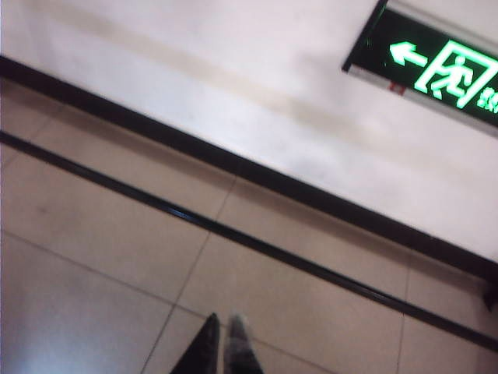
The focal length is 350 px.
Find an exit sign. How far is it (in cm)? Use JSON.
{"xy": [426, 60], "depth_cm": 65.8}
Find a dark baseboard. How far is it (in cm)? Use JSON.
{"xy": [331, 204], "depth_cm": 113.5}
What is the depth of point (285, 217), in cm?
114.5
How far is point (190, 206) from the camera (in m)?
1.083
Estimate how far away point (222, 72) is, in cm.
85.3
